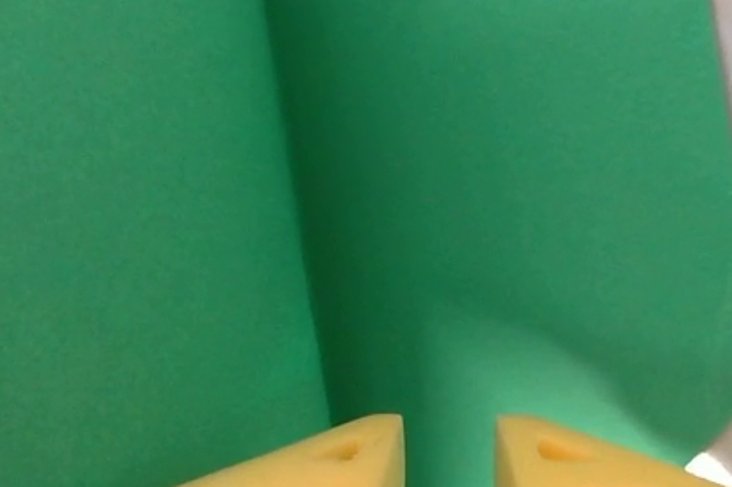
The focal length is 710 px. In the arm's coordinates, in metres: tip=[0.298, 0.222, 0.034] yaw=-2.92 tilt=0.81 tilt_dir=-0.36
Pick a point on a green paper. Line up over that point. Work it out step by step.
Green paper: at (527, 241)
Spot straight below the gripper: (547, 401)
Error right in the picture ≈ -0.003 m
Error up in the picture ≈ 0.025 m
Picture right, in the arm's axes = (cos(yaw), sin(yaw)) = (cos(-2.92), sin(-2.92)) = (-0.976, -0.220)
Picture up, in the arm's axes = (-sin(yaw), cos(yaw)) = (0.220, -0.976)
Move = error right × picture right + error up × picture up = -0.003 × (-0.976, -0.220) + 0.025 × (0.220, -0.976) = (0.008, -0.024) m
Goal = tip + move = (0.298, 0.222) + (0.008, -0.024) = (0.306, 0.198) m
Length of the move = √(0.008² + (-0.024)²) = 0.025 m
Lined up to begin with (within 0.02 m)? 0.025 ≥ 0.02, so no
